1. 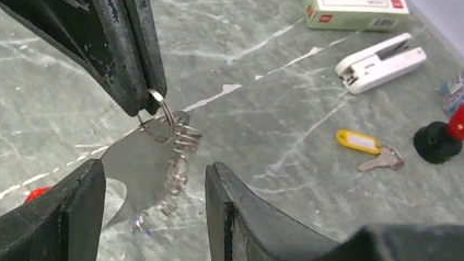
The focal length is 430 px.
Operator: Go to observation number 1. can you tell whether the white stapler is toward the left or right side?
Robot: Right
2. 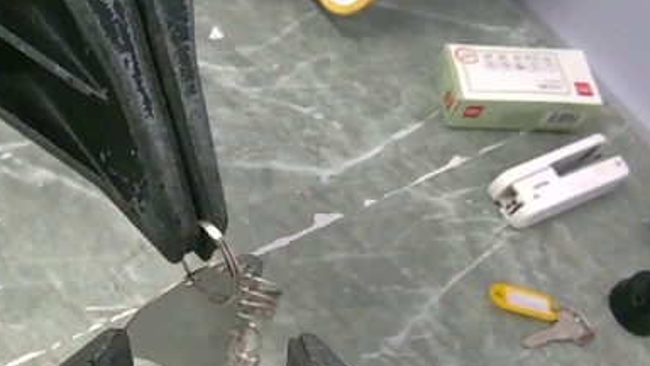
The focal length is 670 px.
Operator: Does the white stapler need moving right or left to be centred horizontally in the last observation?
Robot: Left
